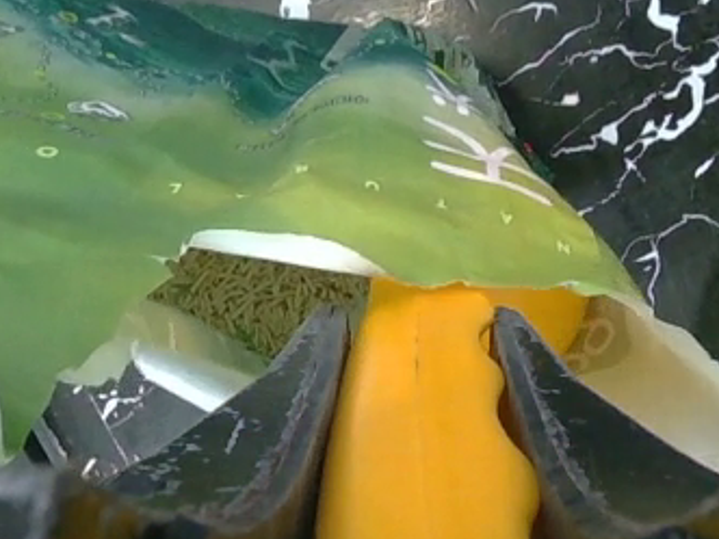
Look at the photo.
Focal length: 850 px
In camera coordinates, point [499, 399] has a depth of 11cm.
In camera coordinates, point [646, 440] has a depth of 9cm.
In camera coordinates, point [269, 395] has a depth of 10cm.
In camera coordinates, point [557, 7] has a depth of 33cm.
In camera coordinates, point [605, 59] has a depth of 33cm.
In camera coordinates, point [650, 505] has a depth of 7cm.
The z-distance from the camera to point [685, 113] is 32cm.
